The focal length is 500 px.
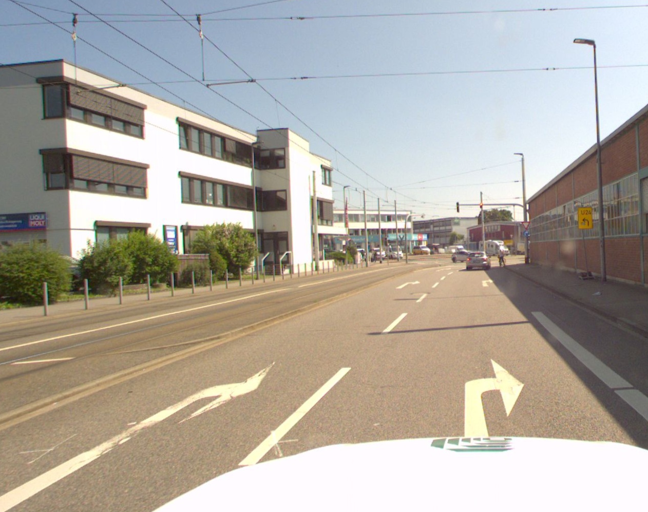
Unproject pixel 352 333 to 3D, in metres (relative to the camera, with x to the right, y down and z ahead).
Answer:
(0.64, 1.47, 9.75)

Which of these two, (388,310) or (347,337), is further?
(388,310)

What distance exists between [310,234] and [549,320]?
38.9 metres

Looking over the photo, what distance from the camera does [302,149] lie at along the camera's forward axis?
46751 mm

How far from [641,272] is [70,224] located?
26.3 metres

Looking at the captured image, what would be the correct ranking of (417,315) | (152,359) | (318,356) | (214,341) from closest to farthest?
(318,356), (152,359), (214,341), (417,315)

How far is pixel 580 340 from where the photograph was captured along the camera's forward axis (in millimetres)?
7370

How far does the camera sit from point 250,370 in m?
7.21

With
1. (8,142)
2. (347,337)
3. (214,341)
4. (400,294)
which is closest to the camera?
(347,337)

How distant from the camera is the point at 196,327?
454 inches

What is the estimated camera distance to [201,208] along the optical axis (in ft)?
123

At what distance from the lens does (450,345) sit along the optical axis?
311 inches

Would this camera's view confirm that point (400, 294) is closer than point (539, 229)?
Yes

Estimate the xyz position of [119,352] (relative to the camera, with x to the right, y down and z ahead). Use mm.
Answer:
(-2984, 1487, 9077)

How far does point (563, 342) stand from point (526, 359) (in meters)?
1.36

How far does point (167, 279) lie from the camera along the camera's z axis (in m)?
28.4

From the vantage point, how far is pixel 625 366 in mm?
5558

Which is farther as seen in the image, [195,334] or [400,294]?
[400,294]

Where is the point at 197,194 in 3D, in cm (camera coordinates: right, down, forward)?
(-853, -454, 4097)

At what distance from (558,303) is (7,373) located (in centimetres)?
1140

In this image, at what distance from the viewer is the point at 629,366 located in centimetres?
550

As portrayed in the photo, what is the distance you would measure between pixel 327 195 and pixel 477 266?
21.8 m

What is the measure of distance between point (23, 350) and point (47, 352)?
0.61 meters
